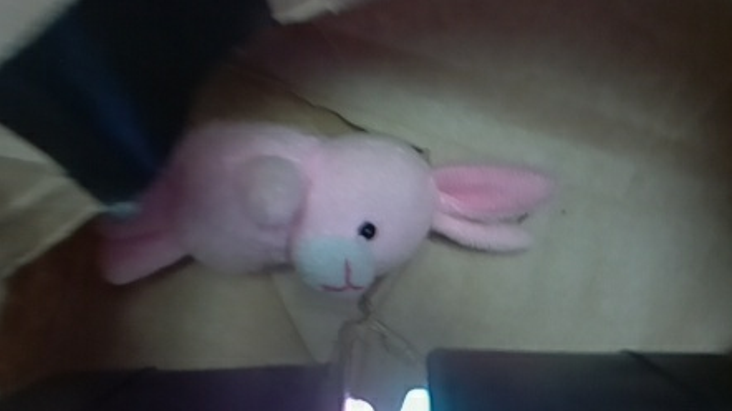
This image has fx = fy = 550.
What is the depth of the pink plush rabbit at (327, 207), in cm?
12.7
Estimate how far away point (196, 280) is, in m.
0.157
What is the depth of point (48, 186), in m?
0.070
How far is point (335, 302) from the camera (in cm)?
15.6
